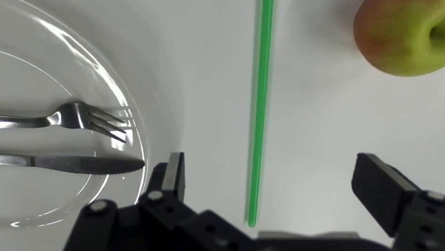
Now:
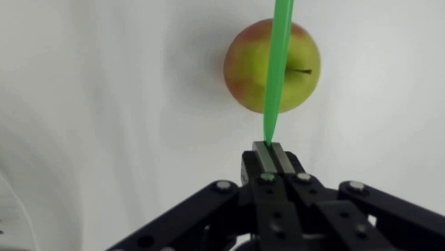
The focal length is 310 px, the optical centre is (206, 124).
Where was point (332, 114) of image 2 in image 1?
[443, 81]
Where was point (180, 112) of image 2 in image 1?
[294, 55]
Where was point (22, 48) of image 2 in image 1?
out of view
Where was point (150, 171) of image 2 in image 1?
[250, 107]
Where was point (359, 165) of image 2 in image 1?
out of view
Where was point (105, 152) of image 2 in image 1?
[214, 82]
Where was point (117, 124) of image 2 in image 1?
[231, 57]
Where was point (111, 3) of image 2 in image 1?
out of view
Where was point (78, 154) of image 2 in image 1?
[190, 80]
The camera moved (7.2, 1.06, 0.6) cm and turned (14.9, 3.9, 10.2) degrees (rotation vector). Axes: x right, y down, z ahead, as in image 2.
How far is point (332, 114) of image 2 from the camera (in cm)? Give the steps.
Same point in image 1: (443, 81)
Lens distortion: small
With the camera's turn undone = (443, 81) rotated by (-14.9, -3.9, -10.2) degrees = (404, 125)
Disparity in x = 404 − 332 = 72 px
Pixels from centre = 404 − 206 = 198 px
Depth = (focal length × move right − pixels from centre × move ahead) / disparity = (310 × 7.2 − 198 × 0.6) / 72 = (2232 − 118.8) / 72 = 2113.2 / 72 = 29.3 cm
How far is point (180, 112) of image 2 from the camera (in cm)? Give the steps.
Same point in image 1: (294, 55)
Lens distortion: small
With the camera's turn undone = (294, 55) rotated by (-14.9, -3.9, -10.2) degrees = (264, 125)
Disparity in x = 264 − 180 = 84 px
Pixels from centre = 264 − 206 = 58 px
Depth = (focal length × move right − pixels from centre × move ahead) / disparity = (310 × 7.2 − 58 × 0.6) / 84 = (2232 − 34.8) / 84 = 2197.2 / 84 = 26.2 cm
